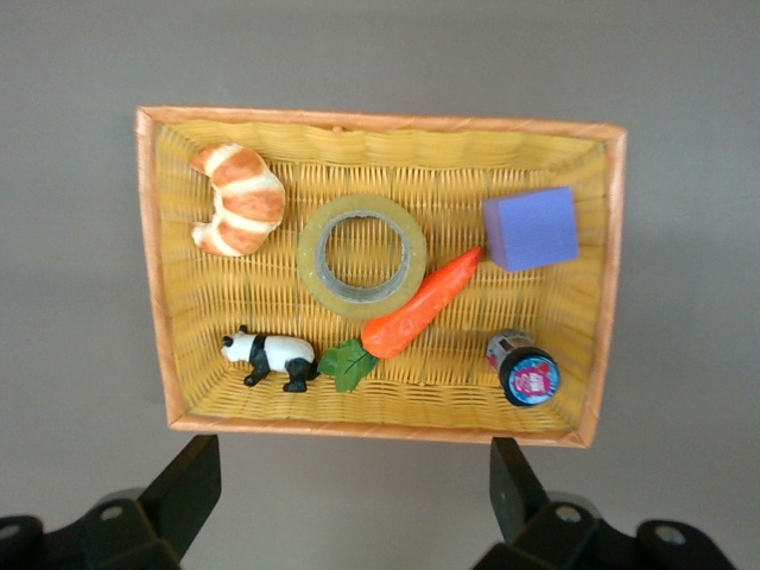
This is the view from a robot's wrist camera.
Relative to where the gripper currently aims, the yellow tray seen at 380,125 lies 0.7 cm to the right and 17.7 cm up.
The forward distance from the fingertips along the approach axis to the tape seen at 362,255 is 29.3 cm.
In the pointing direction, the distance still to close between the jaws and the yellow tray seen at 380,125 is 22.4 cm.
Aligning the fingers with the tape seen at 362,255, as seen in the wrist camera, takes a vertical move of 7.0 cm up.
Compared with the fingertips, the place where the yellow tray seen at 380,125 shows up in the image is higher.
